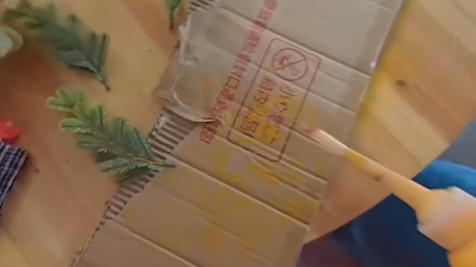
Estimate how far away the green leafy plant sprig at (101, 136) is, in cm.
30.7
